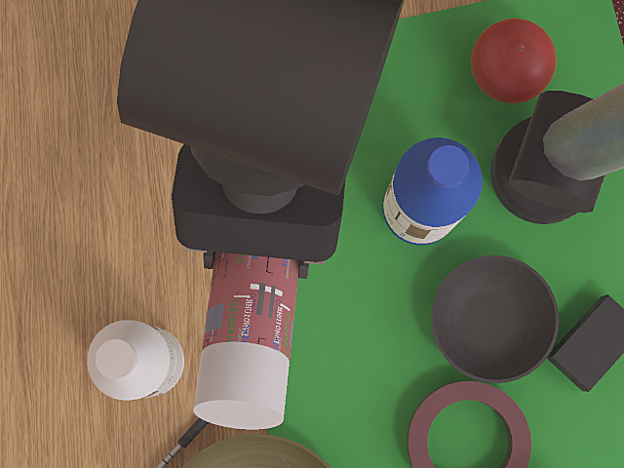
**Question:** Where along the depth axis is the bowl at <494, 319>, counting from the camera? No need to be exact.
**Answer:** The bowl at <494, 319> lies at roughly 1.04 metres from the camera.

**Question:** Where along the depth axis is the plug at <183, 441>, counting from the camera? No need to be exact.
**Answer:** The plug at <183, 441> lies at roughly 1.02 metres from the camera.

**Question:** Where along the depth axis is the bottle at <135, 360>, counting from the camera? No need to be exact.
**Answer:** The bottle at <135, 360> lies at roughly 0.86 metres from the camera.

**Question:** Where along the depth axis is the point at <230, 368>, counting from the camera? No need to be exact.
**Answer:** The point at <230, 368> lies at roughly 0.73 metres from the camera.

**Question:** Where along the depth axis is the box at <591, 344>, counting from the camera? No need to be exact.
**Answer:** The box at <591, 344> lies at roughly 1.01 metres from the camera.

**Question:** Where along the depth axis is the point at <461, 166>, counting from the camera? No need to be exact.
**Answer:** The point at <461, 166> lies at roughly 0.84 metres from the camera.

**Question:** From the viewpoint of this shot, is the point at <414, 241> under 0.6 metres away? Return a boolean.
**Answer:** false

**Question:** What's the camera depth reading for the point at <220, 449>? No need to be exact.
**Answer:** Along the camera's viewing axis, the point at <220, 449> is 1.00 metres out.

